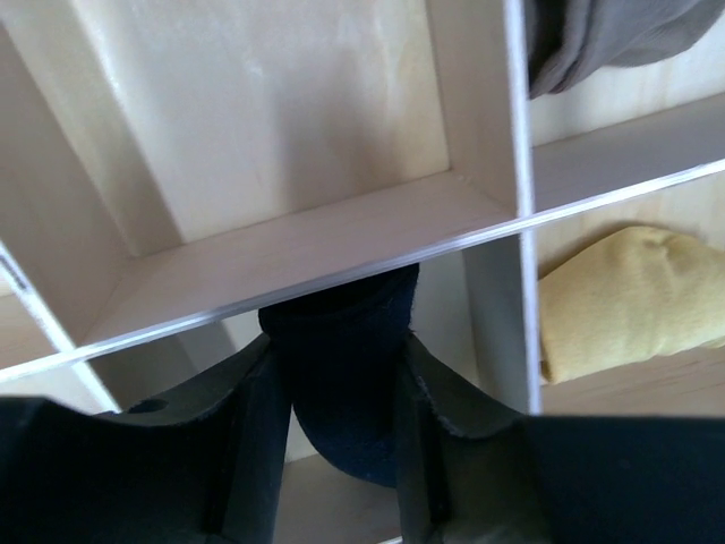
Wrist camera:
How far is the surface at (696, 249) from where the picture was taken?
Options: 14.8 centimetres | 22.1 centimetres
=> 14.8 centimetres
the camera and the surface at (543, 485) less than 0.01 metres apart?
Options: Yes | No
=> No
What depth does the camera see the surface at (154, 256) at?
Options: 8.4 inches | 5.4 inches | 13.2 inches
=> 5.4 inches
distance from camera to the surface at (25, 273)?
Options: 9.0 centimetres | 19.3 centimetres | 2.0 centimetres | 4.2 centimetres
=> 9.0 centimetres
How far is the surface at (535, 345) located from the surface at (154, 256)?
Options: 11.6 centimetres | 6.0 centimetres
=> 11.6 centimetres
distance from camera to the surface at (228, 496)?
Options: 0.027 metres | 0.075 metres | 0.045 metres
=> 0.075 metres
